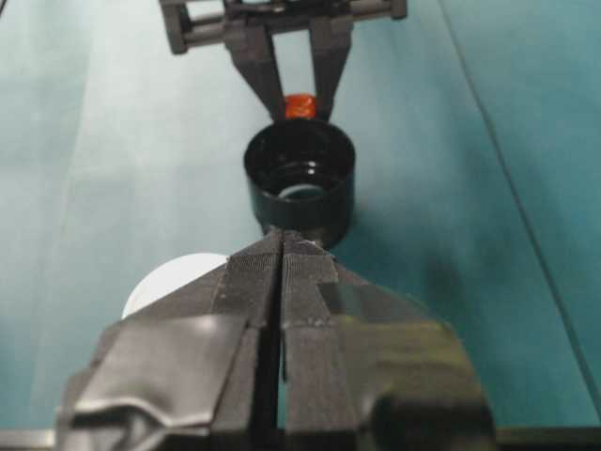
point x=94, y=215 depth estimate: 452 mm.
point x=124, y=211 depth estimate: 450 mm.
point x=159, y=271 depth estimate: 331 mm.
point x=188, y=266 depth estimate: 334 mm.
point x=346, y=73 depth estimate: 514 mm.
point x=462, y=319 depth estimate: 370 mm.
